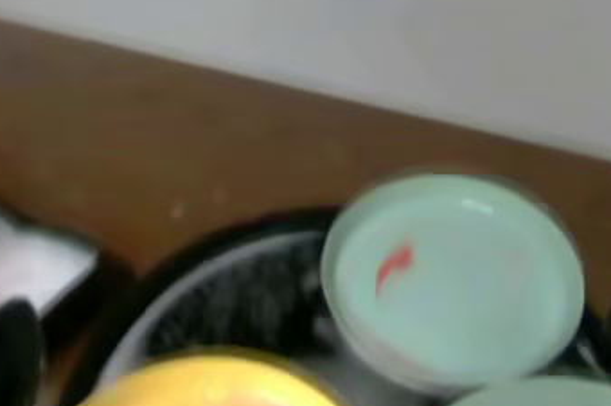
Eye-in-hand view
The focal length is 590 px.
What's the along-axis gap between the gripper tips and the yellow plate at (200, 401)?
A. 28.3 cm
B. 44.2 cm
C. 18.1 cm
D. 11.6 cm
C.

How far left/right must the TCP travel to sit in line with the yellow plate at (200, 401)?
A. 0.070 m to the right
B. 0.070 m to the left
B.

